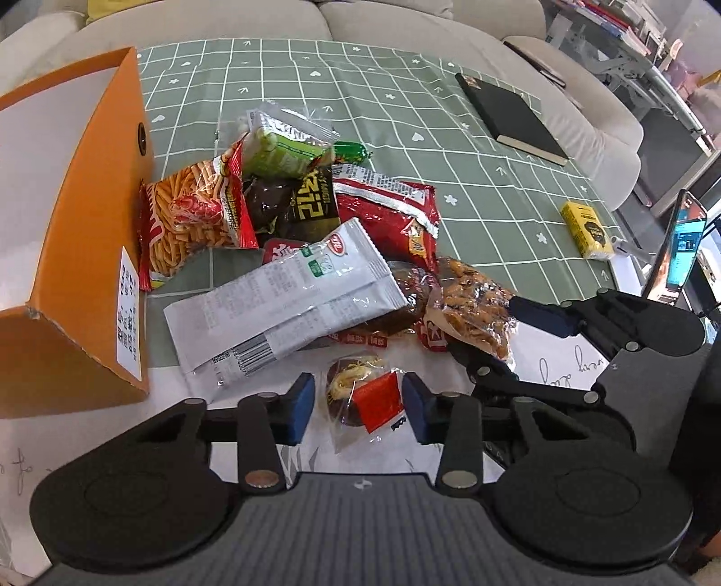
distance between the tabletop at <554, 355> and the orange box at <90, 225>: 31.8 cm
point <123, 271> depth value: 14.7 cm
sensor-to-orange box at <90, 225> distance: 10.6 cm
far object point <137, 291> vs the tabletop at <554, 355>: The tabletop at <554, 355>
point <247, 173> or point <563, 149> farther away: Point <563, 149>
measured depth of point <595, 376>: 24.6 cm
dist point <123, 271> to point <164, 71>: 37.8 cm
